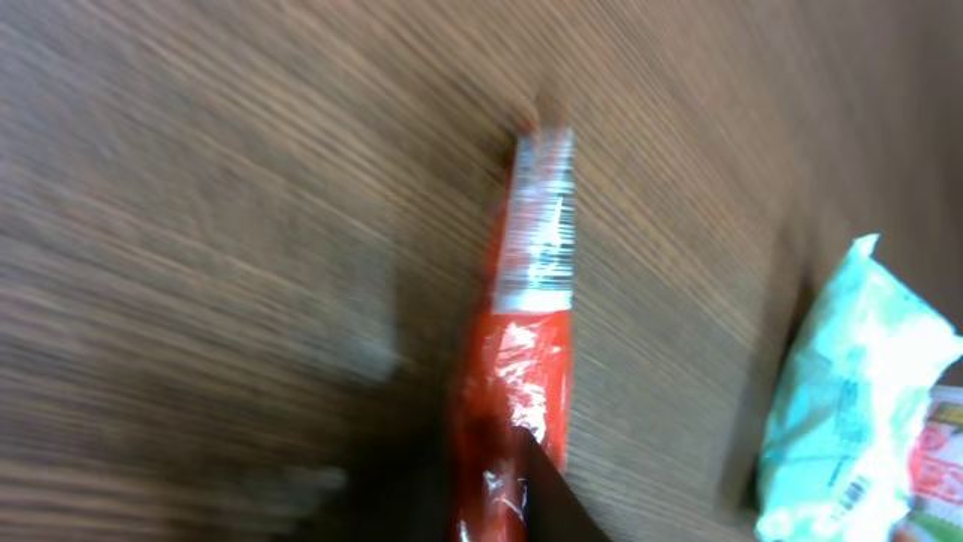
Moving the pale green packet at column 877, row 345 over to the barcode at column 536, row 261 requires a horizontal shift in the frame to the left.
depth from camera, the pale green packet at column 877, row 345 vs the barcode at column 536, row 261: farther
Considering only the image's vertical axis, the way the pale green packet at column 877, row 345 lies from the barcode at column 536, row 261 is down.
